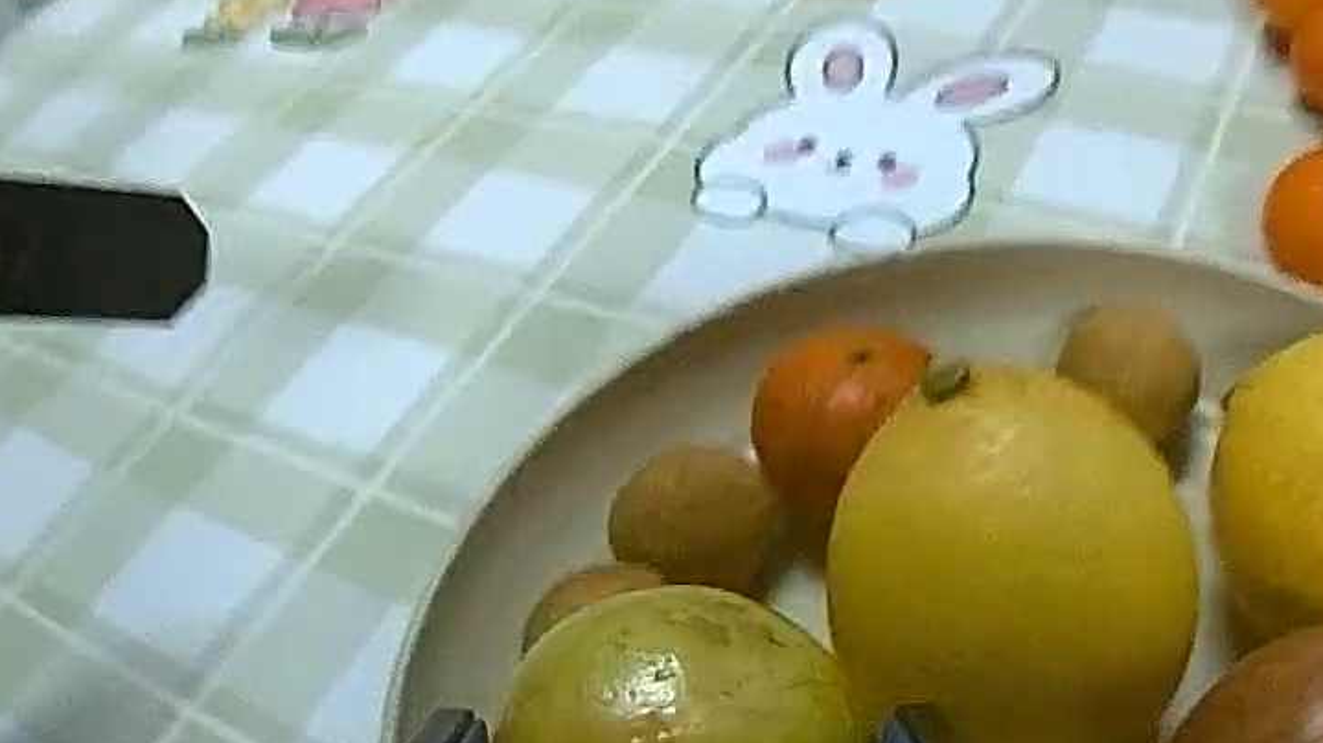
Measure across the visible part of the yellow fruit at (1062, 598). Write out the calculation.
Actual size: about 5.3 cm
Endpoints: (846, 489), (1185, 661)
Size in the image = sqrt((1185 - 846)^2 + (661 - 489)^2) = 380 px
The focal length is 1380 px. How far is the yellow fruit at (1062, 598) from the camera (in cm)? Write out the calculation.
Depth = focal length * actual size / size in the image = 1380 * 5.3 / 380 = 19.2 cm
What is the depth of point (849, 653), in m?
0.191
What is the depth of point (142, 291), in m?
0.170
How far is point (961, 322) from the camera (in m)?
0.268
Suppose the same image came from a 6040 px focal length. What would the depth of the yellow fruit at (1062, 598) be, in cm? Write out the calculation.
Depth = focal length * actual size / size in the image = 6040 * 5.3 / 380 = 84.2 cm
